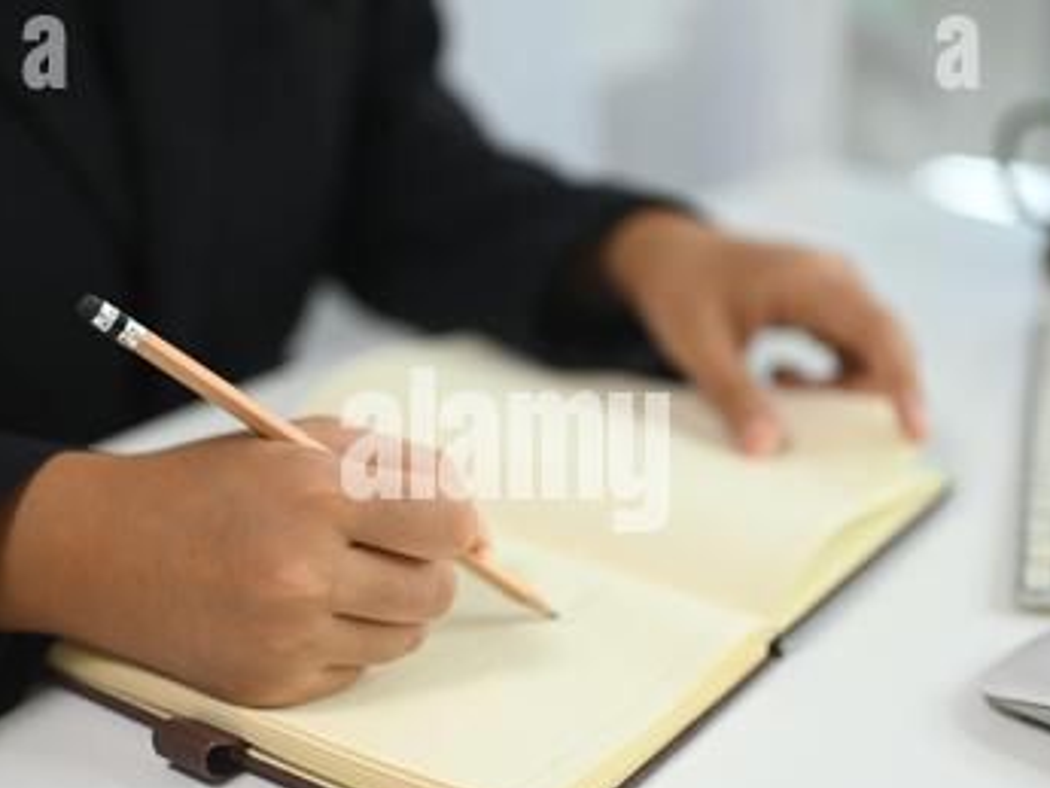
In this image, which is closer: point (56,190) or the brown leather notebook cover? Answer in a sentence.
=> Weighing point (56,190) against the brown leather notebook cover for camera distance, the nearer is the brown leather notebook cover.
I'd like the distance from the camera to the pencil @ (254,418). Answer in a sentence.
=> The distance between the camera and the pencil @ (254,418) comes out to 76.5 centimetres.
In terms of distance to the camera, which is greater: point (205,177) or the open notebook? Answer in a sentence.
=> Of point (205,177) and the open notebook, the more remote from the camera is point (205,177).
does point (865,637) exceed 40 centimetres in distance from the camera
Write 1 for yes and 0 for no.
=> 1
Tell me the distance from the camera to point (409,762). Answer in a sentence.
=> The z-distance from the camera to point (409,762) is 73.7 centimetres.
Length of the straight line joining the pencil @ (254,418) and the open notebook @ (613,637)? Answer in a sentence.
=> The straight-line distance between the pencil @ (254,418) and the open notebook @ (613,637) is 15.0 centimetres.
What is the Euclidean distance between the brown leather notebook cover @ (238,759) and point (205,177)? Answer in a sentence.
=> Measured in 3D, the distance from the brown leather notebook cover @ (238,759) to point (205,177) is 40.7 centimetres.
